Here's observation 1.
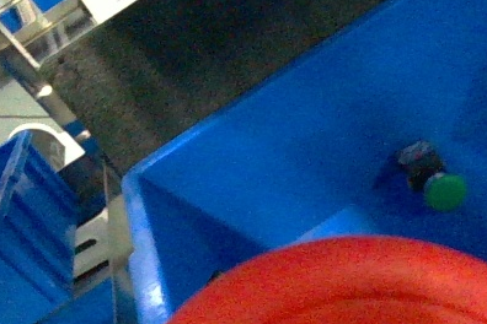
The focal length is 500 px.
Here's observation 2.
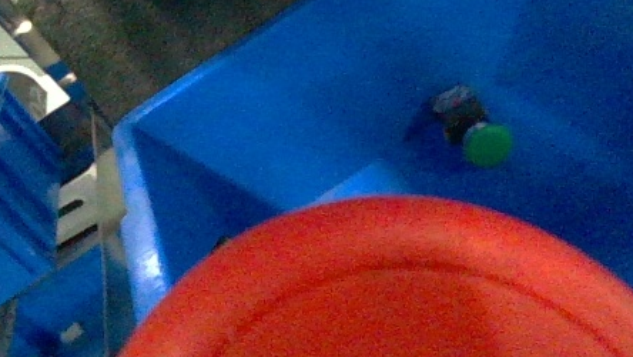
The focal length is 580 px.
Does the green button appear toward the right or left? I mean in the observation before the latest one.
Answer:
right
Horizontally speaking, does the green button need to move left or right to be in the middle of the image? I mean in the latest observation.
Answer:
left
